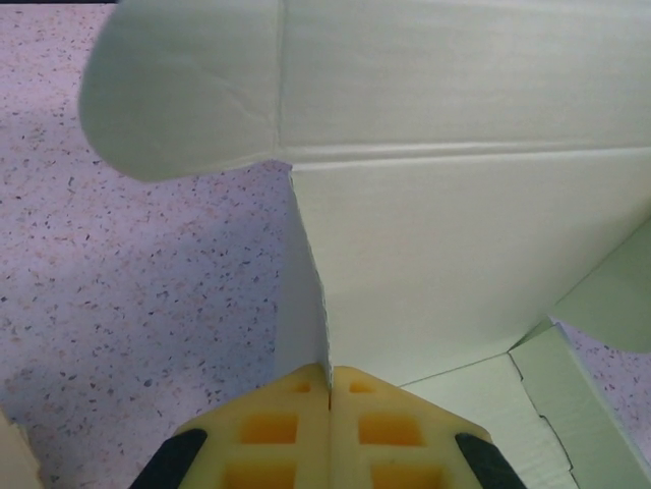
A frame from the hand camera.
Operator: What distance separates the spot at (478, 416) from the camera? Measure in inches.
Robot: Approximately 7.6 inches.
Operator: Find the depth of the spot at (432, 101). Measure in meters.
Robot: Approximately 0.069 meters.
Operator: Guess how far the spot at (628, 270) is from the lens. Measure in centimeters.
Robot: Approximately 13.9 centimeters.
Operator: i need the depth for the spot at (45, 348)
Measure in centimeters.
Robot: Approximately 17.7 centimeters.
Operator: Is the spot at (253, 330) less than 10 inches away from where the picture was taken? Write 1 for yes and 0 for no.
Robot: 1
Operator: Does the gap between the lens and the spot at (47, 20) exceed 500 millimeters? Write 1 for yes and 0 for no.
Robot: 0
